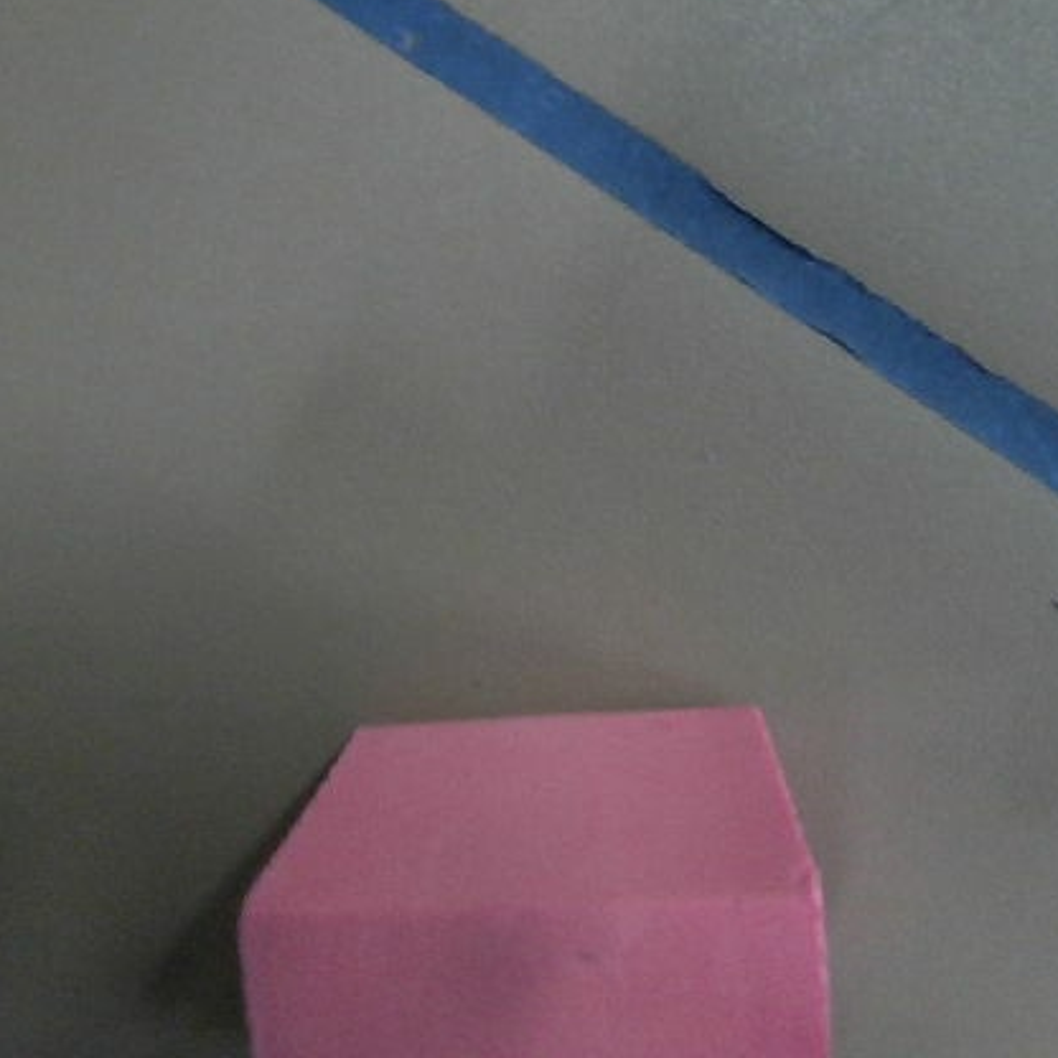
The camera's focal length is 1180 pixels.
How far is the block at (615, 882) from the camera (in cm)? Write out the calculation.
Physical span ≈ 6.2 cm
Edges: (258, 882), (817, 882)
Apparent span = 817 − 258 = 559 px
Distance = focal length × physical span / apparent span = 1180 × 6.2 / 559 = 13.1 cm
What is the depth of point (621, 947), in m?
0.125
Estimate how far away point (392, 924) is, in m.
0.126
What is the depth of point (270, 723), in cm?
18.3
